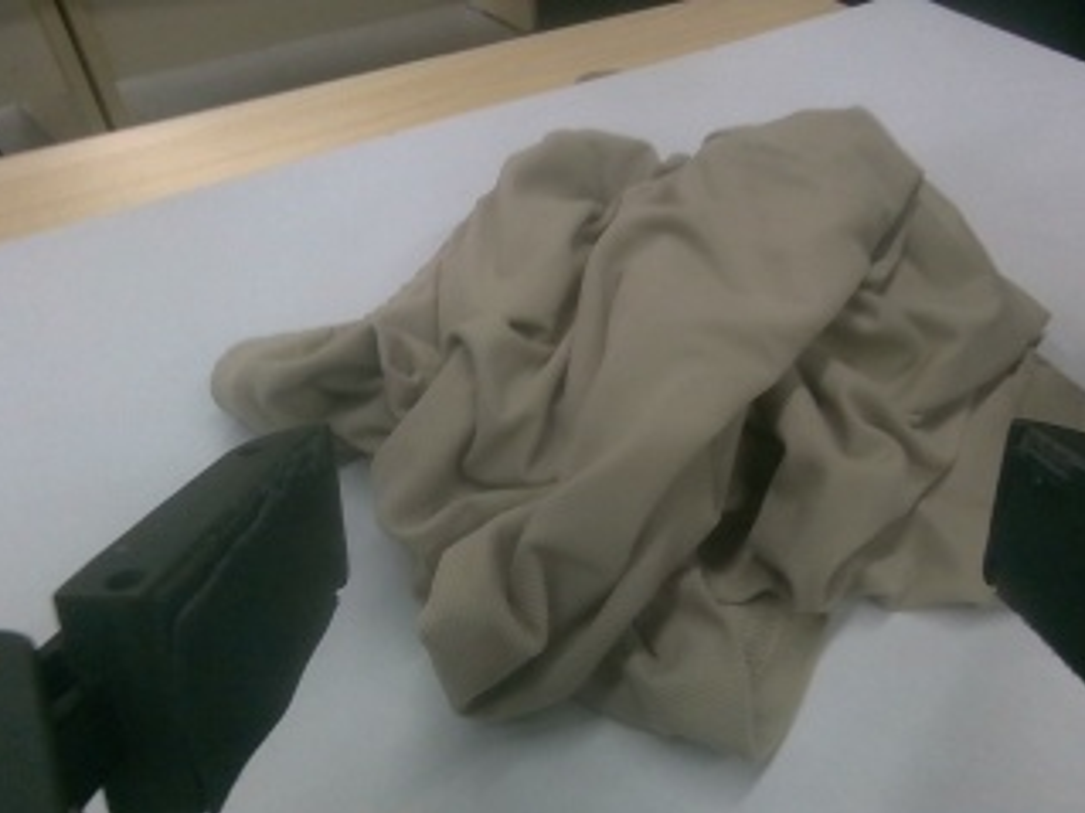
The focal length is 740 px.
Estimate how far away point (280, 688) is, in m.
0.08
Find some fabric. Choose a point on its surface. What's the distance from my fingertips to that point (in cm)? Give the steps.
Where the fingertips would meet: at (651, 457), depth ≈ 11.4 cm
Fabric: at (675, 399), depth ≈ 14.1 cm
Ahead = object depth - fingertip depth = 14.1 - 11.4 = 2.7 cm
Right of the fingertips ≈ 0.7 cm
Down from the fingertips ≈ -0.9 cm
Straight-line distance = √(ahead² + right² + down²) = √(2.7² + 0.7² + (-0.9)²) = 2.9 cm
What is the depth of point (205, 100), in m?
1.55
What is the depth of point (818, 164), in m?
0.19
